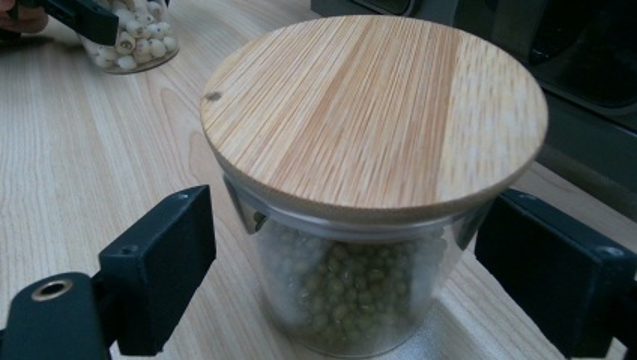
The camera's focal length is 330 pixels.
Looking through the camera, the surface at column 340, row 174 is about seven centimetres away.
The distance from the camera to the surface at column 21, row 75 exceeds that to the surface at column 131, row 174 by nine centimetres.
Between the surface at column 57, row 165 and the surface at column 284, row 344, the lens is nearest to the surface at column 284, row 344.
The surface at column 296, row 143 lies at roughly eight centimetres from the camera.
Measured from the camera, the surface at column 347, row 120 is eight centimetres away.
